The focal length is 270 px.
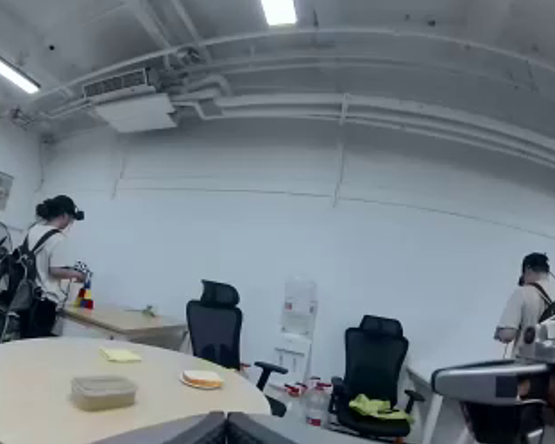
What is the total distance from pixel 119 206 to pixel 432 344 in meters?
3.573

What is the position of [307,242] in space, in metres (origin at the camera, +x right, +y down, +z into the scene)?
(0.271, 0.183, 2.499)

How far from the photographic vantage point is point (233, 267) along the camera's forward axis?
249.1 cm

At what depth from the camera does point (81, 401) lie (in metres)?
0.425

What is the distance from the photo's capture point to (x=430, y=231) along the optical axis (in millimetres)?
2430

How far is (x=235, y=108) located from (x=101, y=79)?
1434 millimetres

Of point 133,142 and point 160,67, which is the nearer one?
point 160,67

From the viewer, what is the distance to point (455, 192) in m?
2.535

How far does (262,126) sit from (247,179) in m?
0.667

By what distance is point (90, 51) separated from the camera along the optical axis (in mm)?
2416

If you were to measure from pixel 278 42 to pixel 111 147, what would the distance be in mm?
2434

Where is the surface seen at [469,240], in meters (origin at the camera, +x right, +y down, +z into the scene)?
(1.800, 0.101, 2.370)

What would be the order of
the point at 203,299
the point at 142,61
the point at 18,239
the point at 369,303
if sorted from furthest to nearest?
the point at 18,239
the point at 142,61
the point at 369,303
the point at 203,299

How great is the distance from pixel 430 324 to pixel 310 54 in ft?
8.455

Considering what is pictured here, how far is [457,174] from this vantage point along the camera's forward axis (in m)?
2.596

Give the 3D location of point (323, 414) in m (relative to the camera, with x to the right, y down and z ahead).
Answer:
(0.416, 1.454, 1.772)

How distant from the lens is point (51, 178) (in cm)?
329.5

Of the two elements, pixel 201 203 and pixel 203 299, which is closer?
pixel 203 299

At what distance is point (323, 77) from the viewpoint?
9.163 feet

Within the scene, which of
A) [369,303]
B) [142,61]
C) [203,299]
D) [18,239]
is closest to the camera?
[203,299]

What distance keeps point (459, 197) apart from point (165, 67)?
3.079 meters

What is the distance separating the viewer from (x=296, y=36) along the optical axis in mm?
2395

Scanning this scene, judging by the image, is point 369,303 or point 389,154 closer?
point 369,303
